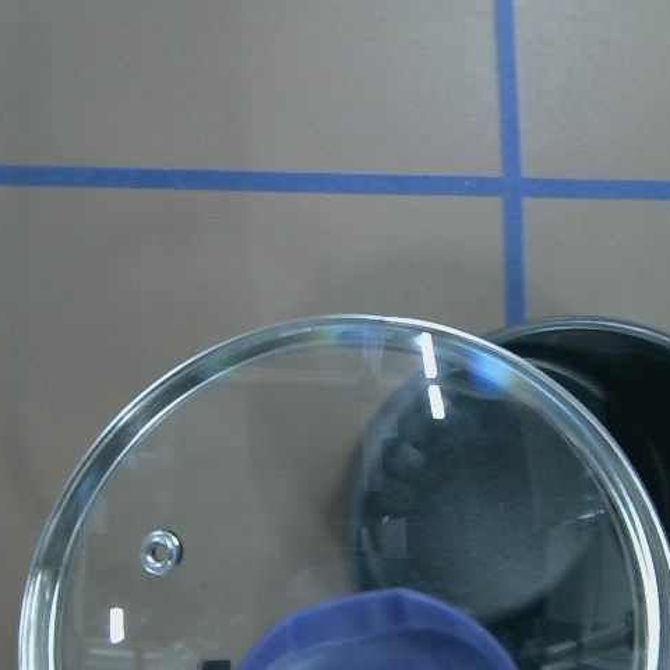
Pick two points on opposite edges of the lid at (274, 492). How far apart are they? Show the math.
Real size ≈ 17.6 cm
Edges: (64, 492), (644, 492)
Size in the image = 644 − 64 = 580 px
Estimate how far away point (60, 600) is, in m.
0.198
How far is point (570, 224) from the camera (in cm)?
32.5
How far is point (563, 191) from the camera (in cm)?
32.5
